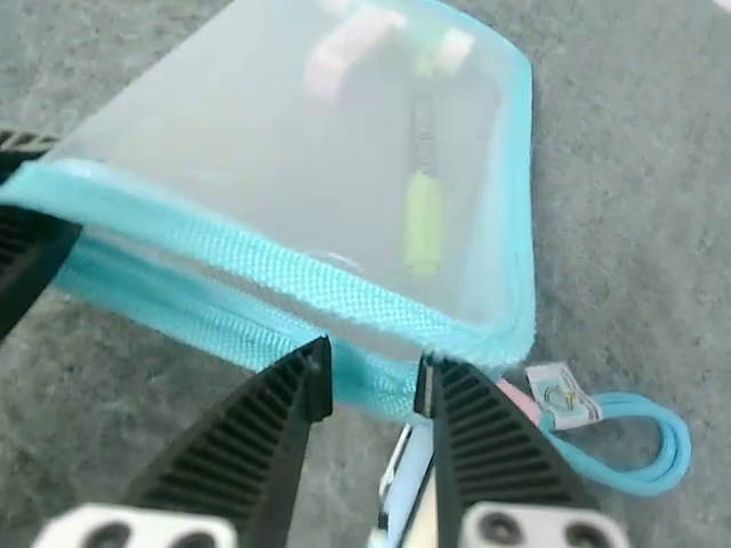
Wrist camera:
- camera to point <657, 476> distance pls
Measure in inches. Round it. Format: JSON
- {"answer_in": 9}
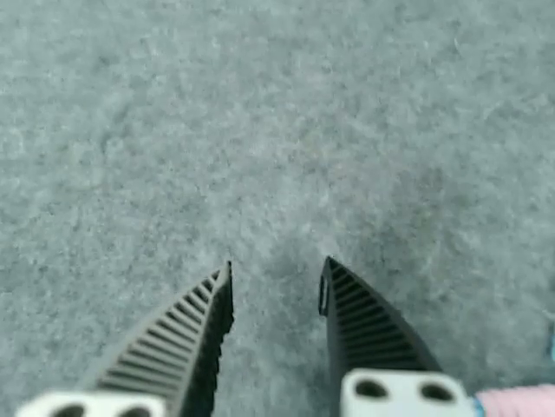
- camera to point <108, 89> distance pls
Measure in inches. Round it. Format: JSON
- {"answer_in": 9}
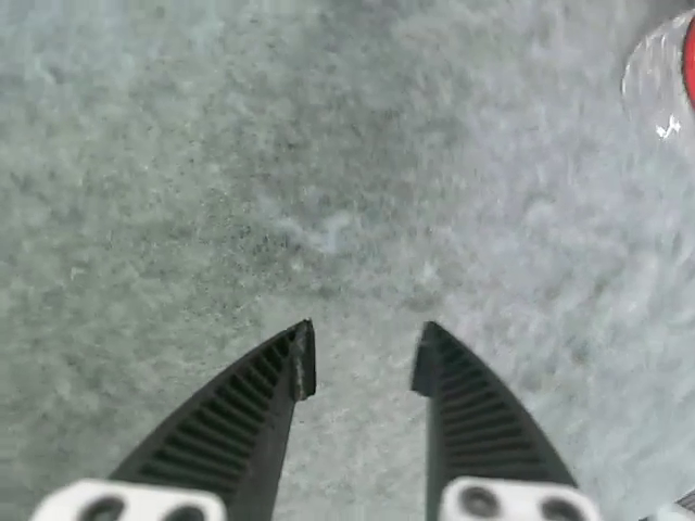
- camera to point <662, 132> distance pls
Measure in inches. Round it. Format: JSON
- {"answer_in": 9}
